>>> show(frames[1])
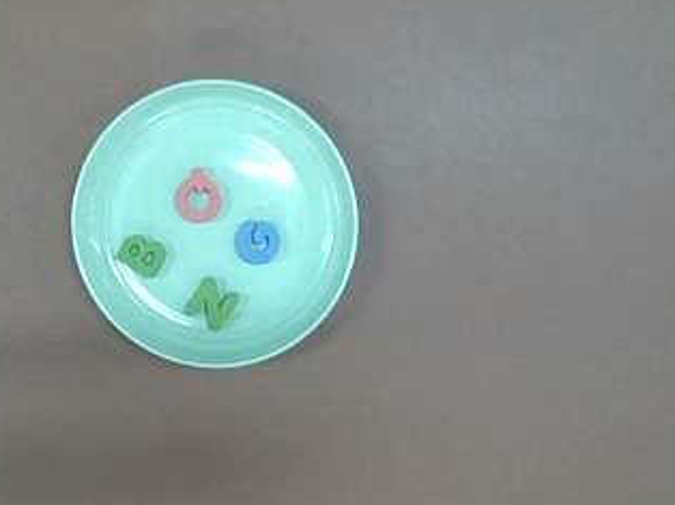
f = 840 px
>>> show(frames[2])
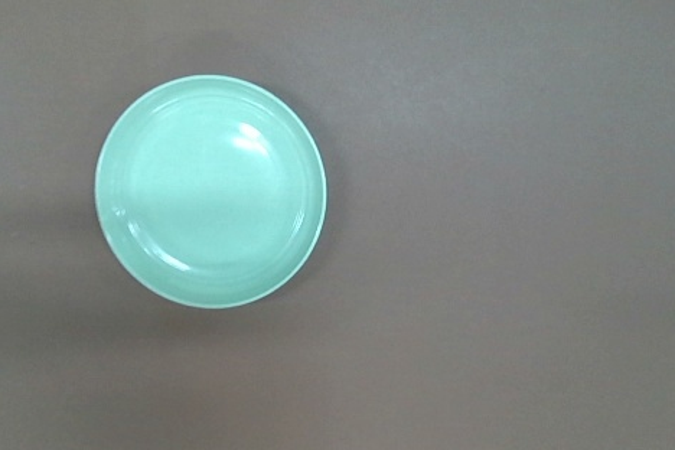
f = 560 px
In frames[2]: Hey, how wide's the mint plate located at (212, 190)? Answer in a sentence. It measures about 20.3 cm.
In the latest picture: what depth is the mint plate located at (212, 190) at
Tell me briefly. Depth: 49.6 cm.
